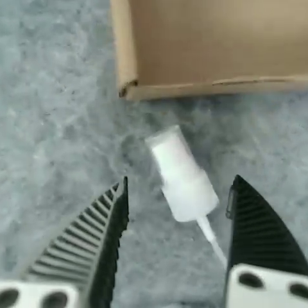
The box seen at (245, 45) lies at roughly 15 centimetres from the camera.
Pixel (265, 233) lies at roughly 9 centimetres from the camera.
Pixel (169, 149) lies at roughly 14 centimetres from the camera.
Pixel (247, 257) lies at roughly 8 centimetres from the camera.
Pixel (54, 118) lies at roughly 14 centimetres from the camera.
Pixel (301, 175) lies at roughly 16 centimetres from the camera.
